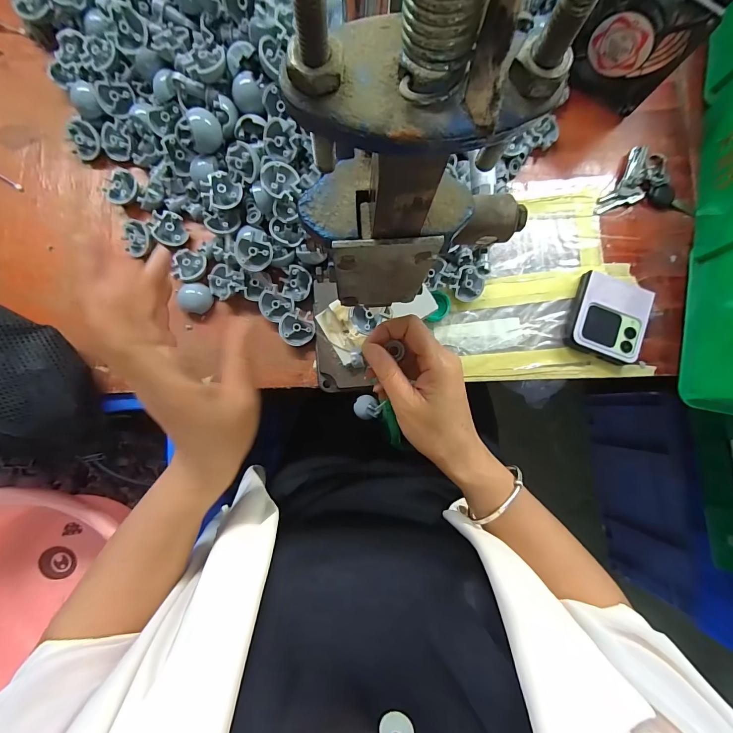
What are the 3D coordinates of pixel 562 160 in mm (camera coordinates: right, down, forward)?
(247, -259, 442)

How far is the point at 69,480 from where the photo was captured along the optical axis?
0.535 meters

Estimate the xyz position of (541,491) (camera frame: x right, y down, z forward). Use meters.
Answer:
(0.566, 0.404, 1.140)

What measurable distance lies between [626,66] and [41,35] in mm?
675

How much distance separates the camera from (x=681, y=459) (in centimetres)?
82.5

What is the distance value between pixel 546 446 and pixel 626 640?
95.7 cm

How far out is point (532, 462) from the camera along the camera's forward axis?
1126mm

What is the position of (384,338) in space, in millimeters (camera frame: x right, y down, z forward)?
(14, -22, 277)

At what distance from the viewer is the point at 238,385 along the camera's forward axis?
0.233m

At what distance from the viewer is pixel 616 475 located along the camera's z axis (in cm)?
102.7

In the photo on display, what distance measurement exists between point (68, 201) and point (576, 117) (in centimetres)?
62.1

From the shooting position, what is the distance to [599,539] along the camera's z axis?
43.12 inches

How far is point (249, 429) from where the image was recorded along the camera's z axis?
0.250m

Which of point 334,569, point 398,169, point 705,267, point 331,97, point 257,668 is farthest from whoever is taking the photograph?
point 705,267

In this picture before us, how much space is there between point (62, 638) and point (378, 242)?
0.387m

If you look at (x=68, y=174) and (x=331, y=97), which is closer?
(x=331, y=97)

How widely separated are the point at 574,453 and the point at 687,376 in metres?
0.844

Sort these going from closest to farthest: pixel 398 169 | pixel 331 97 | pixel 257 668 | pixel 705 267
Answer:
pixel 331 97, pixel 398 169, pixel 257 668, pixel 705 267

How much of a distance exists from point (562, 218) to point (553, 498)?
3.313 feet

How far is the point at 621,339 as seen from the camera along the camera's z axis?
0.384 meters

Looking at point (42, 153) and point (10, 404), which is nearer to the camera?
point (10, 404)

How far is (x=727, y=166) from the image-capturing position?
1.298ft

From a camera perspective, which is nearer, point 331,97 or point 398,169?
point 331,97
